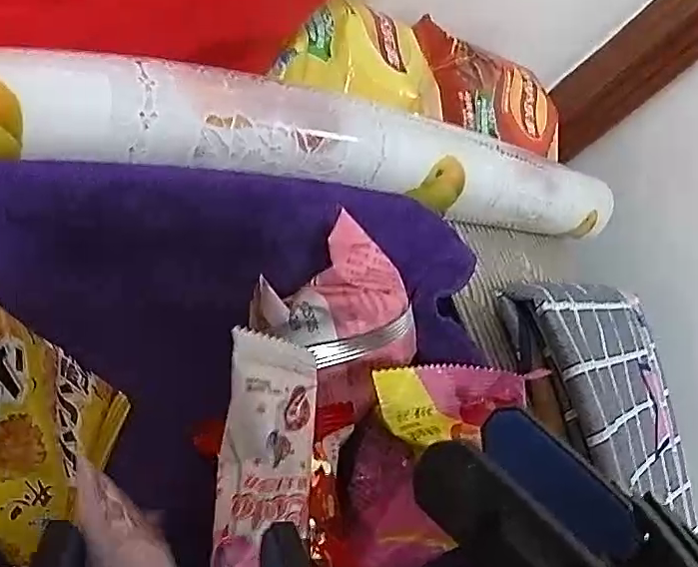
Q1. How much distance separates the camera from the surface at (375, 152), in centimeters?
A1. 28.8 centimeters

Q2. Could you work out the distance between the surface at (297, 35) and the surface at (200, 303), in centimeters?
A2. 14.1 centimeters

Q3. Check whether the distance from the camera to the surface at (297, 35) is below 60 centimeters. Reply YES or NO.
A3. YES

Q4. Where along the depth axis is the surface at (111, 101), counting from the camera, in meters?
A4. 0.186 meters

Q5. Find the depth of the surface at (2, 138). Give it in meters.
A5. 0.162 meters

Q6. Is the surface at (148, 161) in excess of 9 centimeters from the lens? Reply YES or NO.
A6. YES

